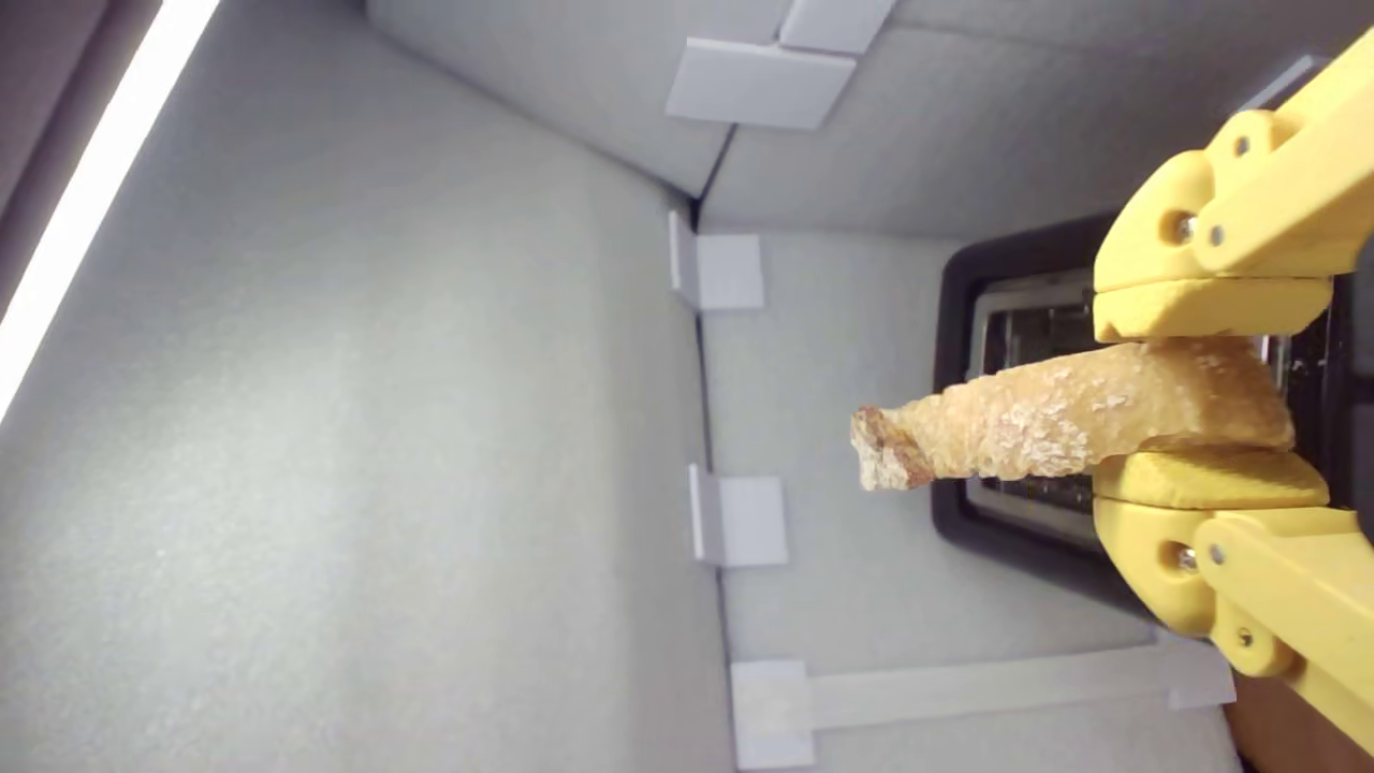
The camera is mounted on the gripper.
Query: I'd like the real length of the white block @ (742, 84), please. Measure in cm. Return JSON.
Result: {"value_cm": 12.8}
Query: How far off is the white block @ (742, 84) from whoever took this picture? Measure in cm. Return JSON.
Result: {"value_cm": 60.5}
